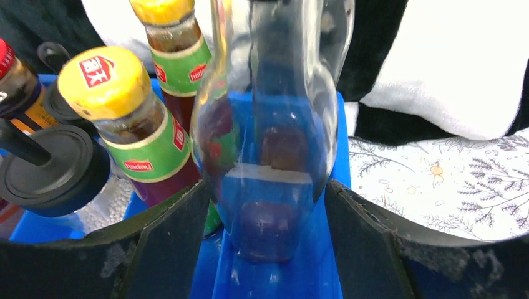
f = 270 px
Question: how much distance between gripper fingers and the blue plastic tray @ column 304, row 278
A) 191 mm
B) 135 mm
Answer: B)

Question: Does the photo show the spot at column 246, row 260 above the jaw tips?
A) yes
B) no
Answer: B)

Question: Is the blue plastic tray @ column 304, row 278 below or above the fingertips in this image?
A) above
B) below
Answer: B)

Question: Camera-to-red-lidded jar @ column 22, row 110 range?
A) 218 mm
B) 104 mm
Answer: A)

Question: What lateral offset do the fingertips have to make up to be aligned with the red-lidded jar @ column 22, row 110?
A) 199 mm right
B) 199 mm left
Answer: B)

